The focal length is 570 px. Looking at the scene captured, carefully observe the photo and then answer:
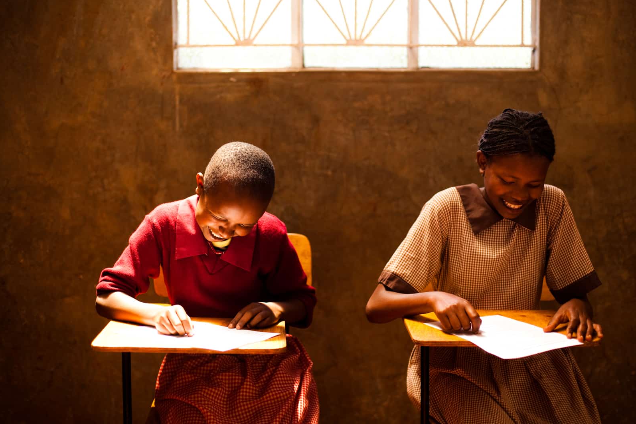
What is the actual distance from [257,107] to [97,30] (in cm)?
92

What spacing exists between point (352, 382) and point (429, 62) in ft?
5.87

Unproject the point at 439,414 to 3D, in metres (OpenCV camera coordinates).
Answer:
(0.41, 0.68, 1.92)

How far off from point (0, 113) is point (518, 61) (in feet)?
9.11

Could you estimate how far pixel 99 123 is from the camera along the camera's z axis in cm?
298

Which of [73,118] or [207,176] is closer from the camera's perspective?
[207,176]

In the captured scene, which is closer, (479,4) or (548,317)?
(548,317)

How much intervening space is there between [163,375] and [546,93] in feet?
7.67

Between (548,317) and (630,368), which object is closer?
(548,317)

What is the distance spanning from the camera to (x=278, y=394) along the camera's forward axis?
172 cm

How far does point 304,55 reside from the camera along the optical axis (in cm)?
308

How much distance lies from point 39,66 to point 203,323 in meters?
1.93

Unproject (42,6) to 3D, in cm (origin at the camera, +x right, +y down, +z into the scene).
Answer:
(-143, -106, 295)

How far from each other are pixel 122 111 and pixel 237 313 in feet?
5.30

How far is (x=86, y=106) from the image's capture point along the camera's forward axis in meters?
2.98

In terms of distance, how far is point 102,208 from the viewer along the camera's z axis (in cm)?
302

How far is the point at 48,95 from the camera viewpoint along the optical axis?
298 cm

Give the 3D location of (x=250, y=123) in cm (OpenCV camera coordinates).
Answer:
(-35, -46, 297)

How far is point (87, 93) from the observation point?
2973 mm

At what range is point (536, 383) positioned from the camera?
186 cm

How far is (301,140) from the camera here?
2.99 m
